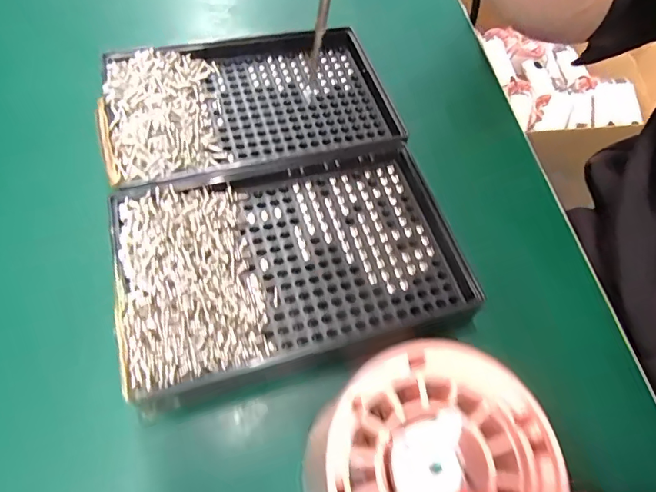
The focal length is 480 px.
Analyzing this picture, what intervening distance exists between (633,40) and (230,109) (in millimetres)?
276

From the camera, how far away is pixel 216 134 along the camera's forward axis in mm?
229

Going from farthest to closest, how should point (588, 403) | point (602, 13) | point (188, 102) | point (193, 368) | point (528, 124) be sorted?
1. point (528, 124)
2. point (602, 13)
3. point (188, 102)
4. point (588, 403)
5. point (193, 368)

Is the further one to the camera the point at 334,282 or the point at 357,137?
the point at 357,137

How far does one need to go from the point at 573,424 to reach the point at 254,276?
138 millimetres

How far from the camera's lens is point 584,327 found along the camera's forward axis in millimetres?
211

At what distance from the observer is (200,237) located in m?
0.192

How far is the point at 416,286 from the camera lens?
20.0 cm

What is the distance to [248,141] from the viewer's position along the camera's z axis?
23.0cm

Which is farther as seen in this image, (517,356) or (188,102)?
(188,102)

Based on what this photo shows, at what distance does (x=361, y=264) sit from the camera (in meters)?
0.202

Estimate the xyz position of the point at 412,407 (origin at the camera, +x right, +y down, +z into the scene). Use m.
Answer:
(0.024, 0.046, 0.137)

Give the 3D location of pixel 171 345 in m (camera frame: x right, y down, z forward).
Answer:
(-0.055, 0.035, 0.167)

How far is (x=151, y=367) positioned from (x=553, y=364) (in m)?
0.163

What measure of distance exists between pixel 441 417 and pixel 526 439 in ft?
0.076

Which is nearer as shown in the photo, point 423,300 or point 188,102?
point 423,300

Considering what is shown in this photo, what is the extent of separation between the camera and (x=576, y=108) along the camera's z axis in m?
0.852

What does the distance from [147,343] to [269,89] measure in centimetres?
14.5

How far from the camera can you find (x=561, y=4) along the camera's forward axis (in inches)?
10.46

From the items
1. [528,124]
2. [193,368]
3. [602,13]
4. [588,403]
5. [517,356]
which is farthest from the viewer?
[528,124]

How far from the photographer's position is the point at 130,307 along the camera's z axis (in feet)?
0.563

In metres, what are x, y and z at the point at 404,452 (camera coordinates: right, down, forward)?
(0.021, 0.057, 0.132)

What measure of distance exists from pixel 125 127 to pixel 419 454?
0.588 ft
